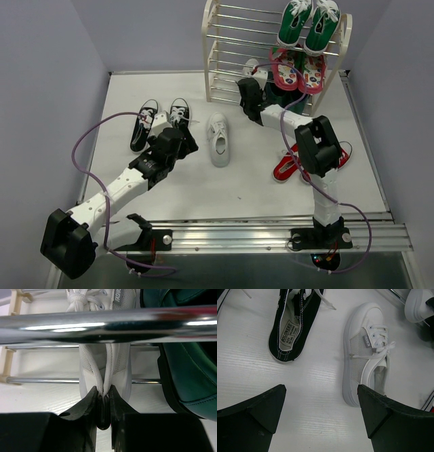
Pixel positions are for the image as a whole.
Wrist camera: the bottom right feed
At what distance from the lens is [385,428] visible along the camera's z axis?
0.271ft

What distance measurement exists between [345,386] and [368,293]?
0.25m

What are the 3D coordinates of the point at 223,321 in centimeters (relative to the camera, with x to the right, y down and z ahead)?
(-17.9, -8.9, 22.7)

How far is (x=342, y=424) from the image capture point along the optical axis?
0.30 meters

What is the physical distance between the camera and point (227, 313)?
0.755 ft

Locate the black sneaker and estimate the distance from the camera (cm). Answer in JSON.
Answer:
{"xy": [295, 326], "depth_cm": 25.8}

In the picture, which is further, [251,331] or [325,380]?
[325,380]

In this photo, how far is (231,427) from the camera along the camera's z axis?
0.218 feet

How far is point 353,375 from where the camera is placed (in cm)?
27.1

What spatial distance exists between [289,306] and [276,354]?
10.3 cm

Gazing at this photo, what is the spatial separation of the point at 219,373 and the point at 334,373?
213mm

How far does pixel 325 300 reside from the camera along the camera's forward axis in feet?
0.86

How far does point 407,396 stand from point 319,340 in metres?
0.30

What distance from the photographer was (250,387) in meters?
0.24

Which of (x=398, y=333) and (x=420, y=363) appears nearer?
(x=398, y=333)

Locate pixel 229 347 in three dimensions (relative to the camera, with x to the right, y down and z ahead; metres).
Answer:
(-0.169, -0.043, 0.229)

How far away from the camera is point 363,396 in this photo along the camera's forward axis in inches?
5.23

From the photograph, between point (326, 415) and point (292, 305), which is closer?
point (292, 305)
